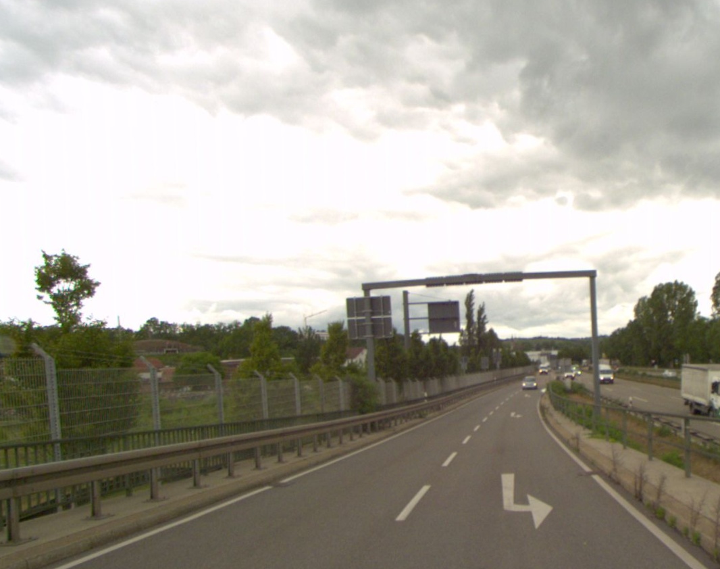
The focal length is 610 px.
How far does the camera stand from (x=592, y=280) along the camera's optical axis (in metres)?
28.6

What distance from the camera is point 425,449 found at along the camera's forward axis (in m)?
18.4

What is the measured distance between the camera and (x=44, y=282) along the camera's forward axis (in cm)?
1247

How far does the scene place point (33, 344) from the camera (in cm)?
1212

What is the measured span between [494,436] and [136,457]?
1458 cm

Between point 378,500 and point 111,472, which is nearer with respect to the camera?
point 111,472

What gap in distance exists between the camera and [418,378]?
41850 mm

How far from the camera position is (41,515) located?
27.9 ft

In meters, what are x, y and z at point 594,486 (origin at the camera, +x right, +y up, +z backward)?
(4.03, -3.41, -9.68)

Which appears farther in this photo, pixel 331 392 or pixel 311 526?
pixel 331 392

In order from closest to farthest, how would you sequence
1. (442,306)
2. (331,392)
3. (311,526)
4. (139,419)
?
1. (311,526)
2. (139,419)
3. (331,392)
4. (442,306)

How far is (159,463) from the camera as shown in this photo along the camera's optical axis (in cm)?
970

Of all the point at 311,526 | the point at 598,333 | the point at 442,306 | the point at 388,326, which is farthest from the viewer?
the point at 442,306

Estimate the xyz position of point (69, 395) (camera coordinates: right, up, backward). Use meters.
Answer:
(-4.88, -2.01, -11.84)

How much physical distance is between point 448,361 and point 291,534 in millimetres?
43216

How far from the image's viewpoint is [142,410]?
37.6 ft

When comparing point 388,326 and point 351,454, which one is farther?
point 388,326

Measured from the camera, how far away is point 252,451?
12.9m

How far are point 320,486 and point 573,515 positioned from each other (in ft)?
19.0

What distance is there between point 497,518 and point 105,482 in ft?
16.8

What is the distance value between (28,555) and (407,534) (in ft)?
13.4

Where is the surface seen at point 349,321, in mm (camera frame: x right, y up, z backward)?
(-309, -1855, -31806)

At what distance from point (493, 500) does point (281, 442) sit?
666cm
